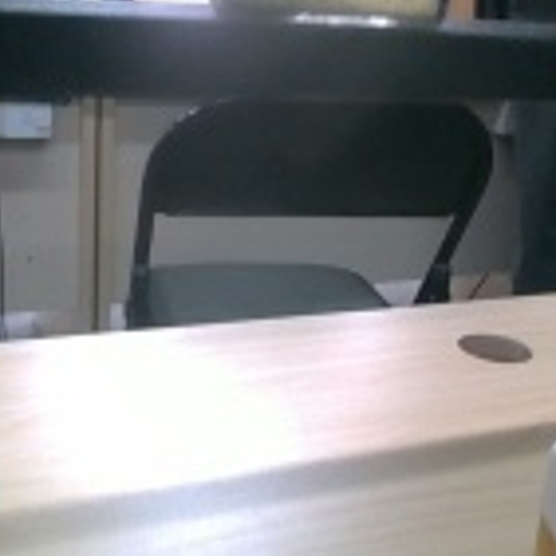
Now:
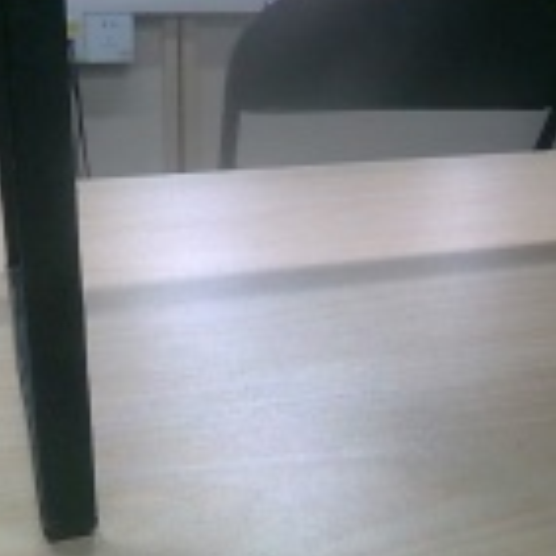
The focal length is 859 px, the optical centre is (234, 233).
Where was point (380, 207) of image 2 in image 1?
[281, 387]
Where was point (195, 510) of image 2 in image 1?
out of view
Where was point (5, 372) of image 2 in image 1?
out of view
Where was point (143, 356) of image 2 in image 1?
out of view
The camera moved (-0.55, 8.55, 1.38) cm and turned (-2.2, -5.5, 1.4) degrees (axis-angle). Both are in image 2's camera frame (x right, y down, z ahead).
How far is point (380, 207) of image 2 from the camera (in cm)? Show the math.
Same point in image 1: (281, 387)
Lens distortion: small
Without the rotation = (281, 387) rotated by (2.2, 5.5, -1.4) degrees = (367, 352)
Parallax in y = 352 − 207 = 145 px
Pixels from centre = 352 − 233 = 119 px
Depth = (focal length × move down − pixels from centre × move ahead) / parallax = (859 × 8.55 − 119 × 1.38) / 145 = (7344.45 − 164.22) / 145 = 7180.23 / 145 = 49.5 cm
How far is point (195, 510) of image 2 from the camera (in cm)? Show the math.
Same point in image 1: out of view, so can't triangulate
Estimated depth ≈ 22.1 cm
